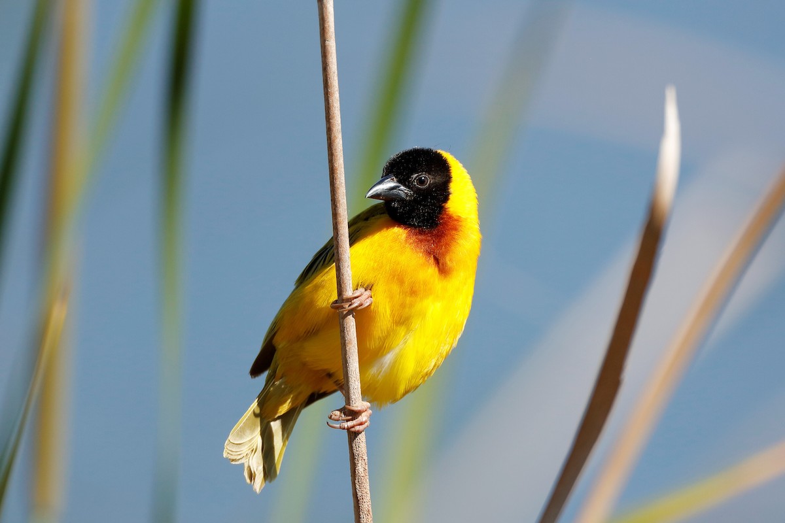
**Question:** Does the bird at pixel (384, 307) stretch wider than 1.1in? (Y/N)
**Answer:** Y.

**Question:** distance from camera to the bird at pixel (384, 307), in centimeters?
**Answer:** 37.4cm, roughly.

